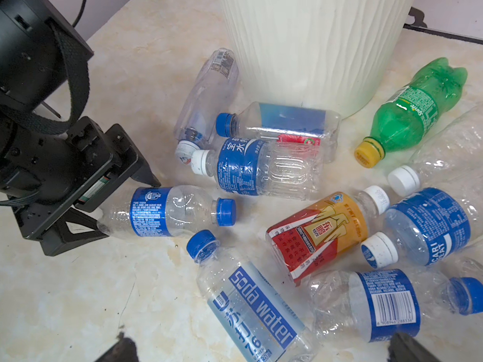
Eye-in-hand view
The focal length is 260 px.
**Question:** To slide the green-white label near 413,99 to the nearest side edge of the photo, which way should it move, right or left?
**Answer:** right

**Question:** Which direction, left or right, would you tug the green-white label near 413,99 to get it nearer the middle of the image?
**Answer:** left

